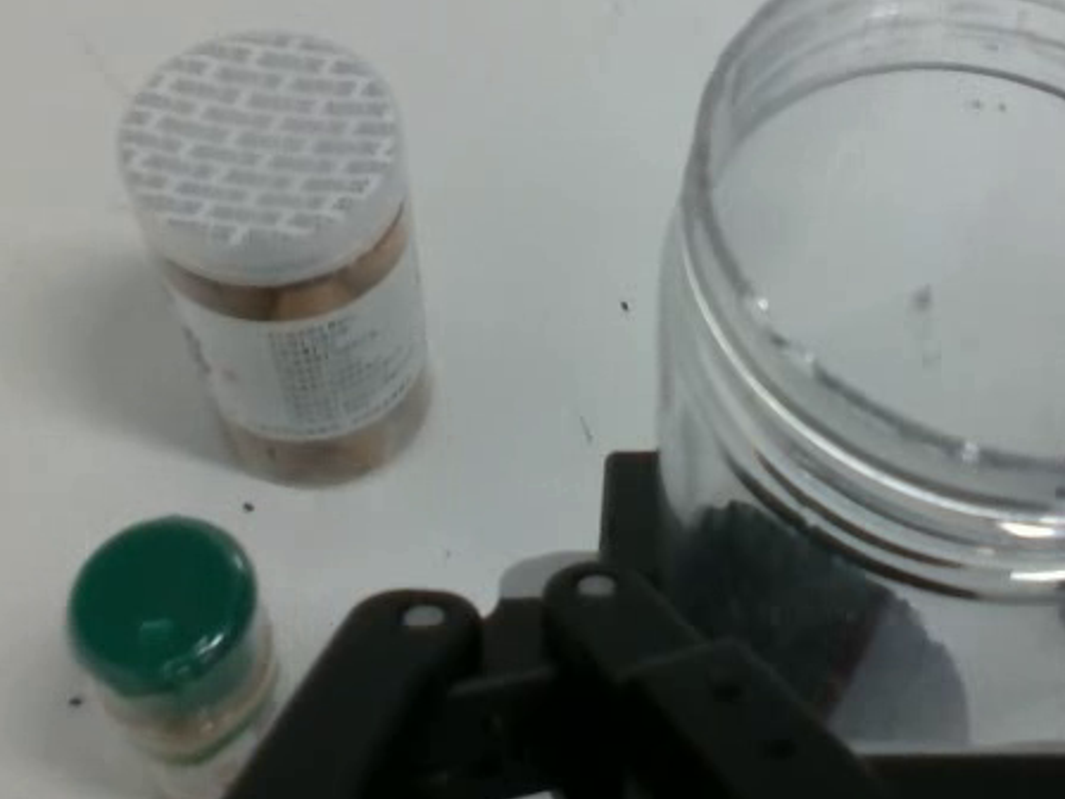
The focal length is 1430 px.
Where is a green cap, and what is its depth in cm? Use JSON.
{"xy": [165, 598], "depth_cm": 28.8}
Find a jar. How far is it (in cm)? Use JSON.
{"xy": [260, 143], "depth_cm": 33.2}
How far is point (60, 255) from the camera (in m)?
0.452
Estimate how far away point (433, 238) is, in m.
0.466
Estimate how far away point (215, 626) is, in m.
0.286
